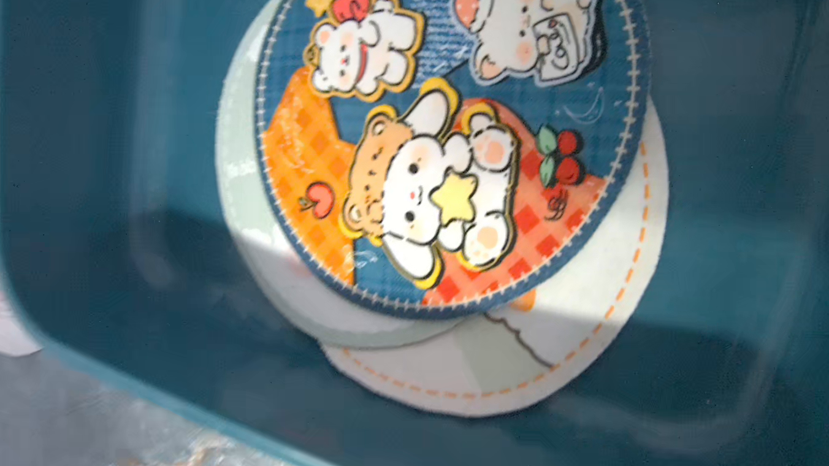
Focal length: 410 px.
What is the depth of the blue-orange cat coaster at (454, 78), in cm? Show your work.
True size ~ 17.6 cm
Edge pixels: (255, 118), (643, 118)
Apparent size = 643 - 255 = 388 px
Distance = focal length * true size / apparent size = 410 * 17.6 / 388 = 18.6 cm
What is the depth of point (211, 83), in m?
0.226
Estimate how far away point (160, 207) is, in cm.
24.2
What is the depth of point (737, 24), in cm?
15.0
